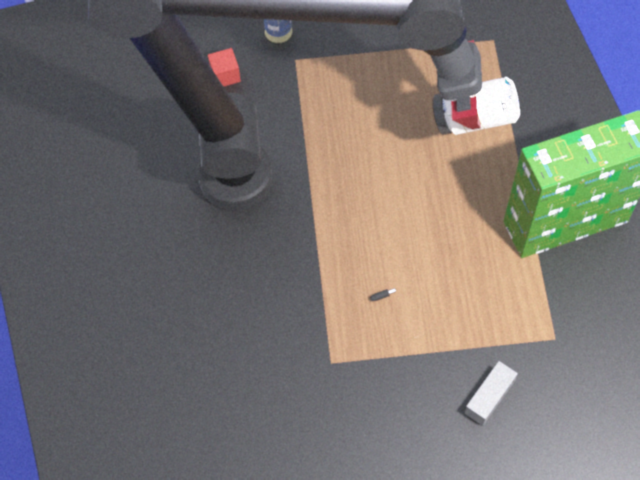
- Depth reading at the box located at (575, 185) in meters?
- Approx. 1.56 meters.
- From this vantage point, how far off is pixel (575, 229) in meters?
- Approx. 1.70 meters.
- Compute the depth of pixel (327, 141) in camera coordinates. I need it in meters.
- Approx. 1.81 meters.
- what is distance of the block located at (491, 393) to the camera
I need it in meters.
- Approx. 1.60 meters.
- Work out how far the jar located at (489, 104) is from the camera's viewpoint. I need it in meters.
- Approx. 1.64 meters.
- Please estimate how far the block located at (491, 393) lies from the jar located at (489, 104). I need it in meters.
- Approx. 0.39 meters.
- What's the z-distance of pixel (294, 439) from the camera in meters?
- Approx. 1.61 meters.
